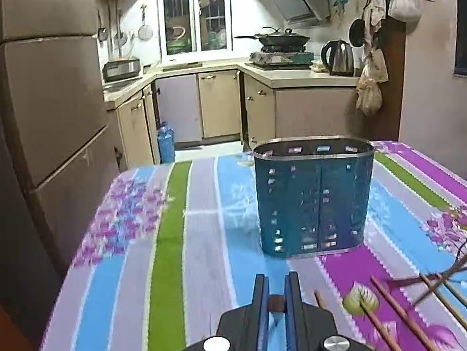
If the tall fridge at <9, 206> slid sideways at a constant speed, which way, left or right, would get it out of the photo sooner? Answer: left
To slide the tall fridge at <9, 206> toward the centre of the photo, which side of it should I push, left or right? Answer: left
